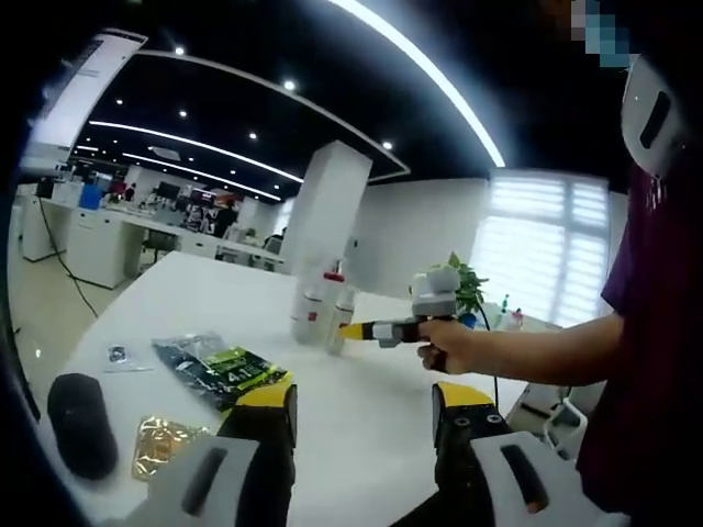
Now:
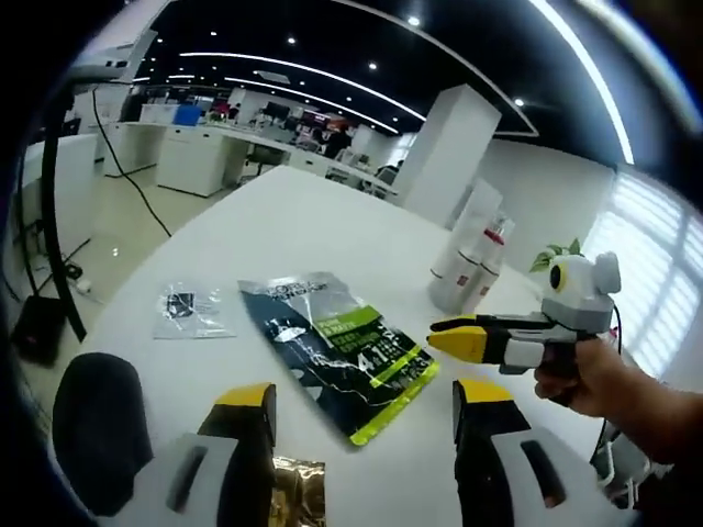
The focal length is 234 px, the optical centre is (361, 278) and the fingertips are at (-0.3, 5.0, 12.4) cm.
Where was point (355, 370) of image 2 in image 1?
[227, 382]
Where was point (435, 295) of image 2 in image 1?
[297, 334]
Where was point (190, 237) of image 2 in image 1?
[116, 313]
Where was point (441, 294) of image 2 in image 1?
[300, 332]
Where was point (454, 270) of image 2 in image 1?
[304, 310]
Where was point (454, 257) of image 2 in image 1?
[302, 300]
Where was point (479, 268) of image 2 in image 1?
[325, 303]
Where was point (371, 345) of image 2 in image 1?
[239, 368]
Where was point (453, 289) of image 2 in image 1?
[307, 325]
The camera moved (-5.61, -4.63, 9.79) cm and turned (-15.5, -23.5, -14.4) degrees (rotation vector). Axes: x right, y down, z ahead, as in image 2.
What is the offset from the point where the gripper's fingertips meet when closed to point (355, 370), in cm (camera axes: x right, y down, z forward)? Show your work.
In image 1: (227, 382)
Lens distortion: too large to triangulate
Depth: about 15.5 cm
Right of the camera: about -0.4 cm
Down from the camera: about 6.5 cm
Offset = (right, down, depth) - fingertips = (-0.4, 6.5, 15.5) - (-0.3, 5.0, 12.4) = (-0.1, 1.5, 3.1) cm
Between the fingers? no
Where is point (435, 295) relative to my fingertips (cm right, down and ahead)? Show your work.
In image 1: (297, 334)
Lens distortion: too large to triangulate
Depth: about 31.5 cm
Right of the camera: about 10.4 cm
Down from the camera: about 2.4 cm
Offset = (right, down, depth) - fingertips = (10.4, 2.4, 31.5) - (-0.3, 5.0, 12.4) = (10.7, -2.6, 19.1) cm
Between the fingers? no
